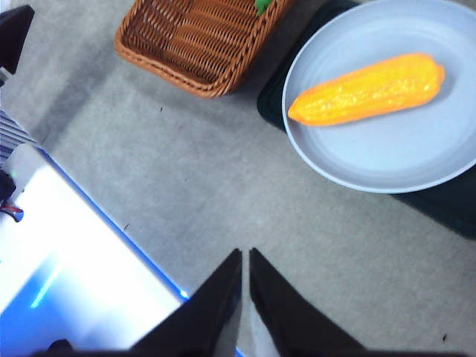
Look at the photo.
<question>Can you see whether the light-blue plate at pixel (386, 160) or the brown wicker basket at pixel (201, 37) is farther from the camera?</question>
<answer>The brown wicker basket</answer>
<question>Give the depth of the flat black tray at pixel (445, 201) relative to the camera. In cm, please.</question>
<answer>~29.4cm</answer>
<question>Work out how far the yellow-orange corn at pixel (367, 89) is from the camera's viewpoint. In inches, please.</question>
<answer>~11.8in</answer>
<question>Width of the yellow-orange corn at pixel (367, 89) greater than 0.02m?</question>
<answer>Yes</answer>
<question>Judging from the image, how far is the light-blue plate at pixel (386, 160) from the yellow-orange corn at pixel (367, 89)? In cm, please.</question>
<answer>~6.9cm</answer>
